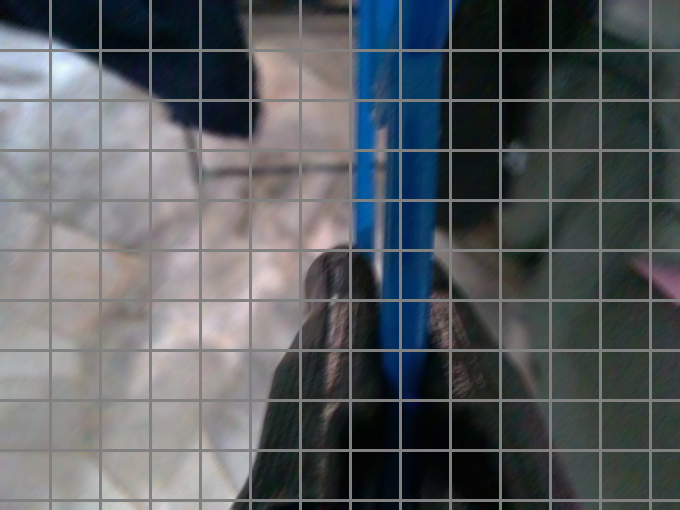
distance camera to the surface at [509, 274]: 93.8 centimeters
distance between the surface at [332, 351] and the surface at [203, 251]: 92.3 centimeters
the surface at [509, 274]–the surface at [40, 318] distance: 95.8 centimeters
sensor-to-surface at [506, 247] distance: 92.3 centimeters
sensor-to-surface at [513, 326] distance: 87.0 centimeters
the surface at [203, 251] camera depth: 93.6 centimeters
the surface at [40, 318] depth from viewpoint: 84.2 centimeters
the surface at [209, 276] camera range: 90.4 centimeters
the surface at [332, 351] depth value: 6.2 centimeters
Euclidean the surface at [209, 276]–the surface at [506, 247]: 63.1 centimeters
